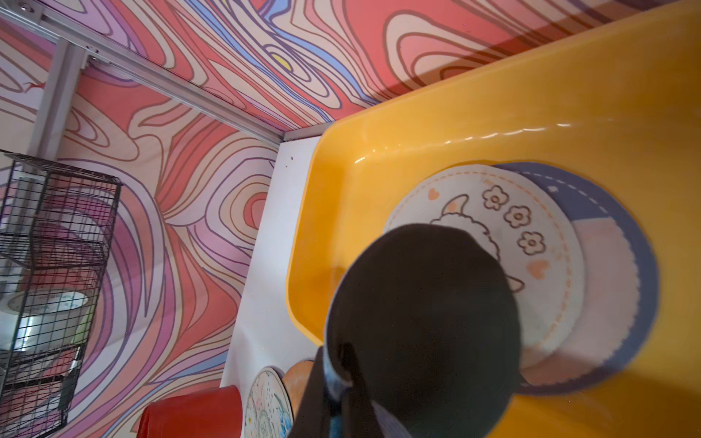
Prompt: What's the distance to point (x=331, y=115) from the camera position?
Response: That's 472 millimetres.

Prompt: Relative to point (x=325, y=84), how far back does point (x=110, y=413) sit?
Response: Estimated 136 millimetres.

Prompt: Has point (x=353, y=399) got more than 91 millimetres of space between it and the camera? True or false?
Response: false

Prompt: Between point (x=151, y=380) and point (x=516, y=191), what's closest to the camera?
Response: Point (x=516, y=191) is the nearer one.

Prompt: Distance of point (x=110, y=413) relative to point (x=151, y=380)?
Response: Best guess: 82 millimetres.

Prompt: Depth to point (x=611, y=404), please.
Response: Estimated at 151 millimetres.

